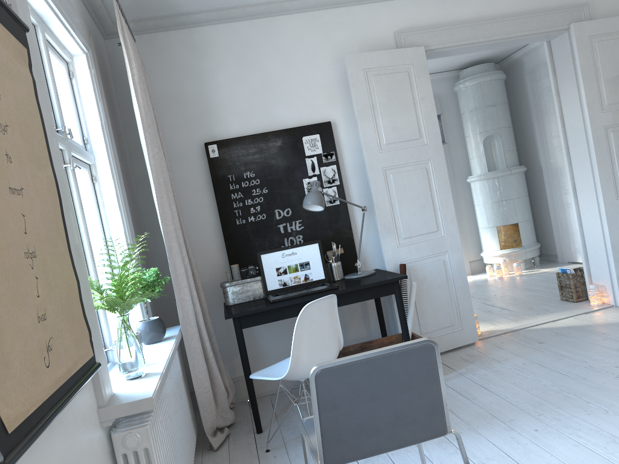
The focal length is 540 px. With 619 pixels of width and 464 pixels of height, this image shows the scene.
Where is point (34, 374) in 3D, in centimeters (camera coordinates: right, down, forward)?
(-64, 31, 124)

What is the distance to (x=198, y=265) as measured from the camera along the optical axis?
392 cm

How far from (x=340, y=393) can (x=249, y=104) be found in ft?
9.17

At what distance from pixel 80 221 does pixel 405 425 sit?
1659 mm

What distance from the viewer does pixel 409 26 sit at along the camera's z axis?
4.16m

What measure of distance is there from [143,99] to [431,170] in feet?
7.12

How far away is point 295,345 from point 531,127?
5.77m

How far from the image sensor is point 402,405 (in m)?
1.72

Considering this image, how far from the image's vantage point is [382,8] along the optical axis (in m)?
4.12

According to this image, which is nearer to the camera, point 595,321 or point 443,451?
point 443,451

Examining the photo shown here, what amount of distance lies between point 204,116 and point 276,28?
0.86 metres

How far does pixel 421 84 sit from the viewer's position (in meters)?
4.09

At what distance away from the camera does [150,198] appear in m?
3.86

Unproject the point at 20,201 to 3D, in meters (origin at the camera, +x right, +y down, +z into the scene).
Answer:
(-0.73, -0.10, 1.35)

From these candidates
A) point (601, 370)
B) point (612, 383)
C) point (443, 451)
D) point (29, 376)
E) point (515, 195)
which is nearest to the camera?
point (29, 376)

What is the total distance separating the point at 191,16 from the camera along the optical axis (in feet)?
12.5

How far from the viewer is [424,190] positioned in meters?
4.08

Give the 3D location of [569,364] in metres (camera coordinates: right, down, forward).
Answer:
(1.65, 0.78, 3.40)

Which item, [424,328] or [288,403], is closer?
[288,403]

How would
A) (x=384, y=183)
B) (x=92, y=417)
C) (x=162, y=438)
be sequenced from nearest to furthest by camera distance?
1. (x=92, y=417)
2. (x=162, y=438)
3. (x=384, y=183)

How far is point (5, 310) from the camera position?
1140 millimetres

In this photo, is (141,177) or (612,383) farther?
(141,177)

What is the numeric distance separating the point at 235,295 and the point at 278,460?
1.14 meters
